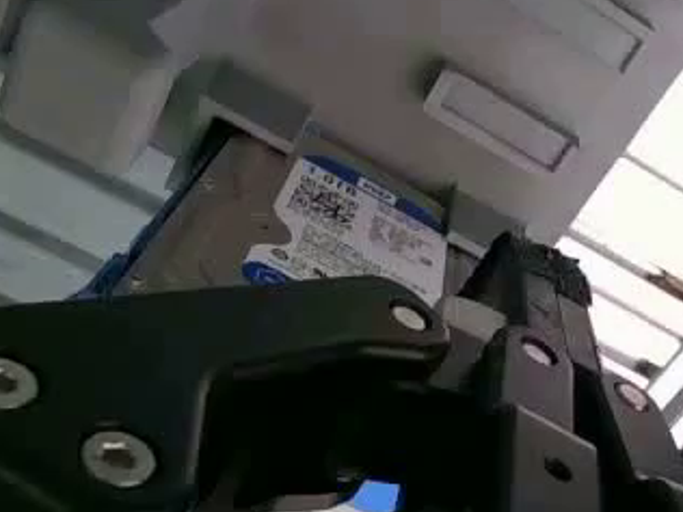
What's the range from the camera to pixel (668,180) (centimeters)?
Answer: Approx. 32.6 cm
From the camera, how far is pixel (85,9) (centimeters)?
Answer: Approx. 19.2 cm
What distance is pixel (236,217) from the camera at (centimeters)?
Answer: Approx. 25.2 cm
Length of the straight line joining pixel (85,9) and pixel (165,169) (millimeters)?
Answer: Approx. 167 mm
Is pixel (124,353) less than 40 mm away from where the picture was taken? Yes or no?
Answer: No
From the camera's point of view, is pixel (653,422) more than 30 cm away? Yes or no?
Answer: No
